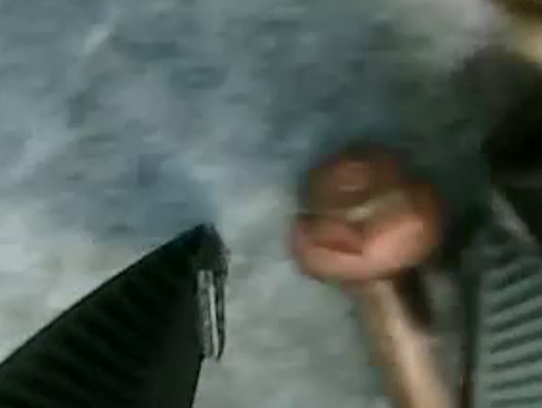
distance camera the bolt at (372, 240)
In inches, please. Looks like 4.3 in.
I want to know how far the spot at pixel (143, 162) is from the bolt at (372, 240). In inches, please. Roughly 1.3 in in a straight line.
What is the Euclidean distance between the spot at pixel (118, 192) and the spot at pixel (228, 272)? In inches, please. 0.8 in
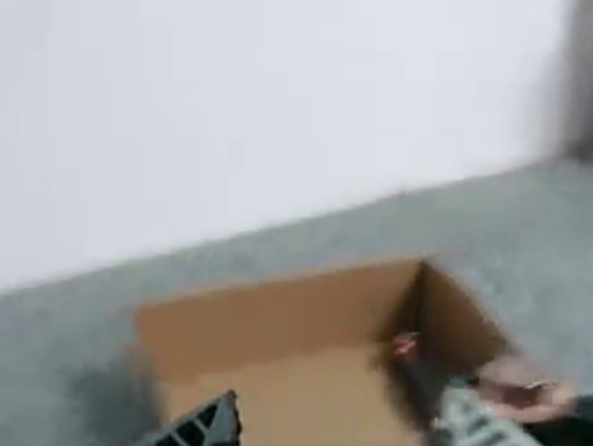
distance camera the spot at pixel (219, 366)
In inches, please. Looks like 16.5 in.
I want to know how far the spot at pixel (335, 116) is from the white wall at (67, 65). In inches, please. Roughly 7.3 in in a straight line.
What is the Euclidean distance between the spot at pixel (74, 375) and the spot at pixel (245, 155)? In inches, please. 7.6 in
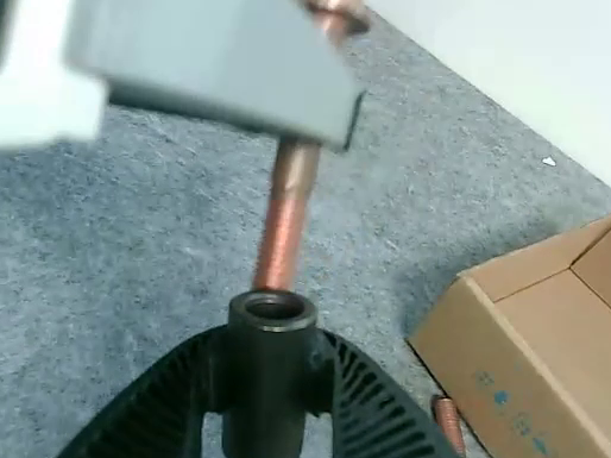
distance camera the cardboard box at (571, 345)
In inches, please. Looks like 11.5 in.
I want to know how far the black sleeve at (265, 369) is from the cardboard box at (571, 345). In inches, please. Roughly 9.5 in in a straight line.
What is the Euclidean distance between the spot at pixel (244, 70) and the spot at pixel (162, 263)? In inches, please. 7.5 in
